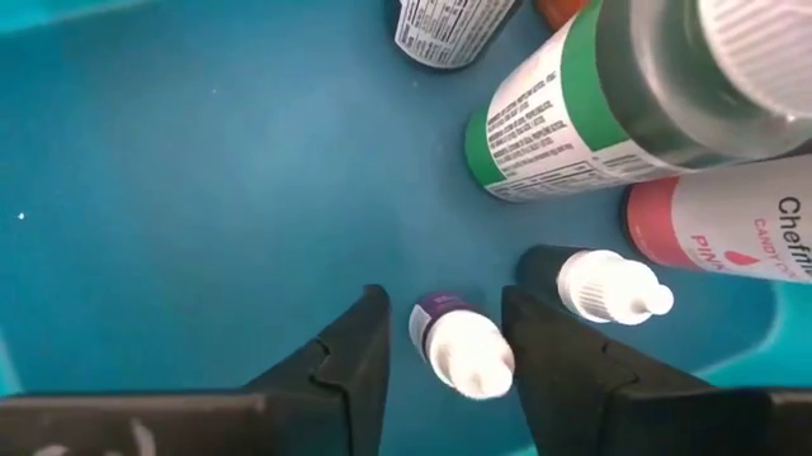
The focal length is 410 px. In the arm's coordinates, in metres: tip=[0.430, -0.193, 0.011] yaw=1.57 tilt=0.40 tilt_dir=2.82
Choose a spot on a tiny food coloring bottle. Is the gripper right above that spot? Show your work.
Tiny food coloring bottle: at (459, 347)
Going straight down, the gripper lands at: (446, 299)
Gap right in the picture ≈ -0.002 m
Gap up in the picture ≈ -0.006 m
Picture right, in the arm's axes = (cos(yaw), sin(yaw)) = (cos(1.57), sin(1.57)) = (0.001, 1.000)
Picture up, in the arm's axes = (-sin(yaw), cos(yaw)) = (-1.000, 0.001)
Move = gap right × picture right + gap up × picture up = -0.002 × (0.001, 1.000) + (-0.006) × (-1.000, 0.001) = (0.006, -0.002) m
Target = tip + move = (0.430, -0.193) + (0.006, -0.002) = (0.436, -0.195) m
Length of the move = √(0.006² + (-0.002)²) = 0.006 m
Lined up (within 0.02 m)? 0.006 < 0.02, so yes
